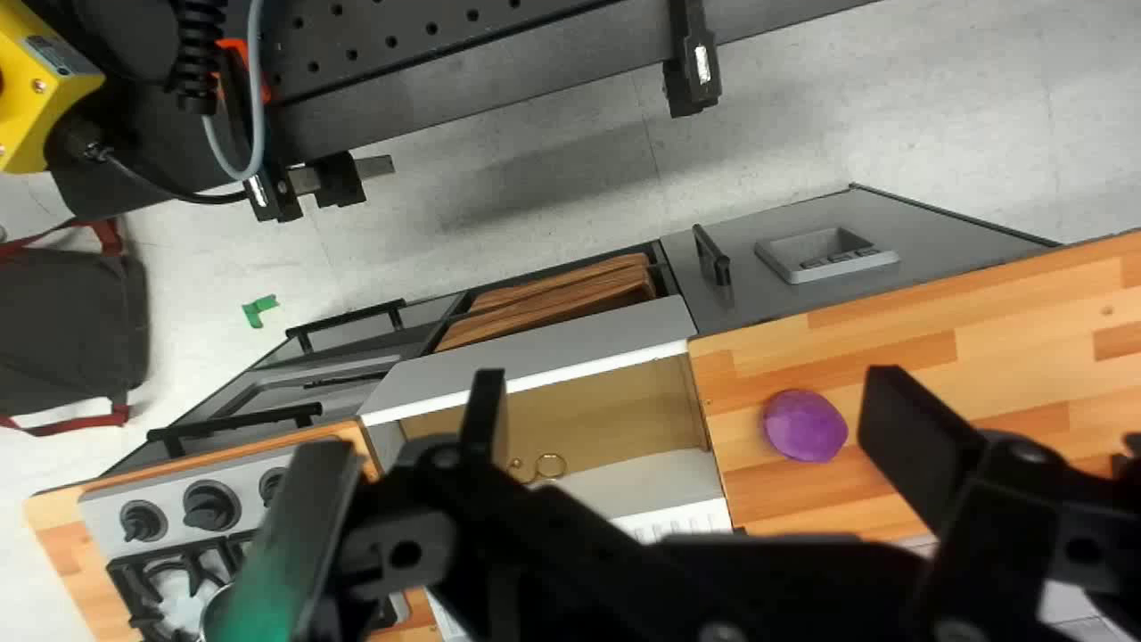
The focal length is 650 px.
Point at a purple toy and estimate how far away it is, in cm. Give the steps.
Pixel: (806, 425)
Endpoints: (804, 389), (804, 463)
Apparent span = 463 − 389 = 74 px
Physical span ≈ 6.5 cm
Distance from the camera = focal length × physical span ÷ apparent span = 650 × 6.5 ÷ 74 = 57.1 cm
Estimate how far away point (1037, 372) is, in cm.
57.4
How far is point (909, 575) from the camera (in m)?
0.090
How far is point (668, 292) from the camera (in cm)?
82.4
